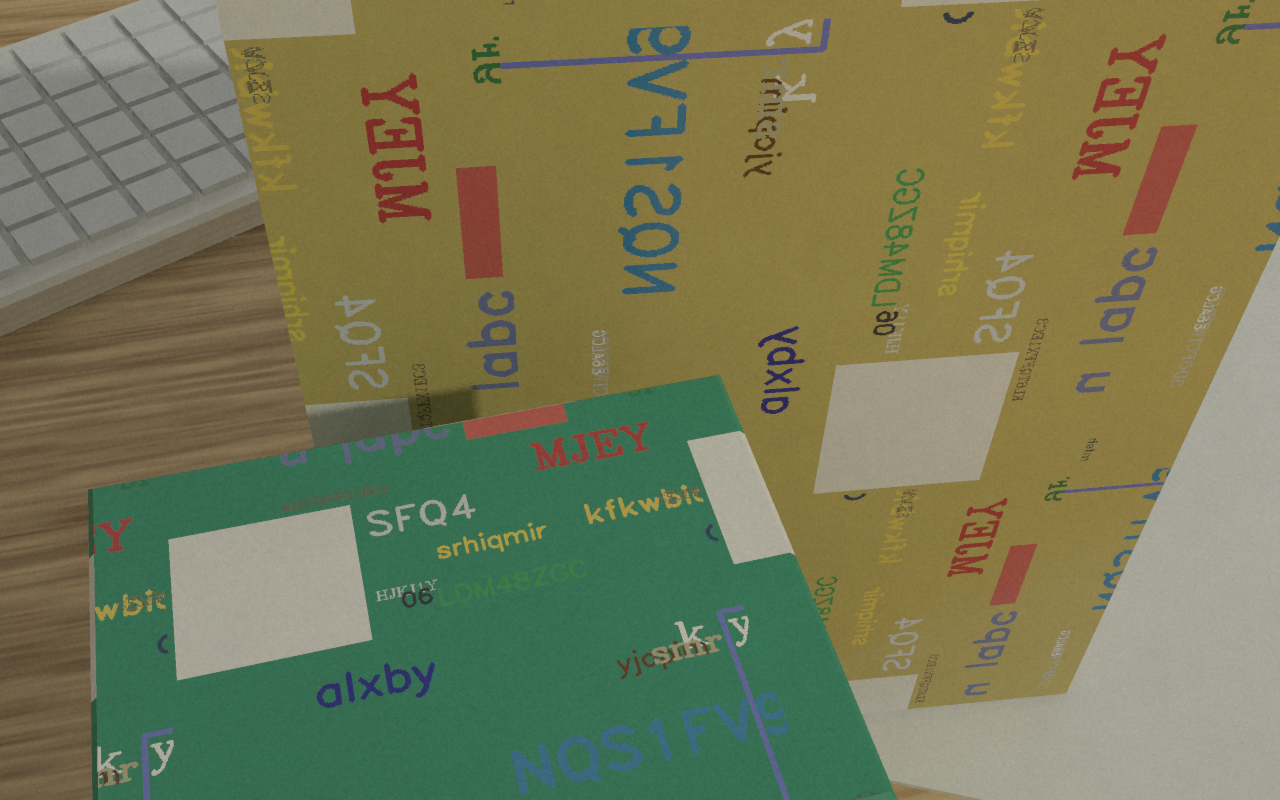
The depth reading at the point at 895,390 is 0.27 m.
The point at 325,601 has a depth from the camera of 0.17 m.
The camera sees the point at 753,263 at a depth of 0.24 m.
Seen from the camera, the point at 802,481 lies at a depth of 0.28 m.
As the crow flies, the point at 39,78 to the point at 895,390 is 0.36 m.
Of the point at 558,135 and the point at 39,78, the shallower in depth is the point at 558,135.
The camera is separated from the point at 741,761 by 0.16 m.
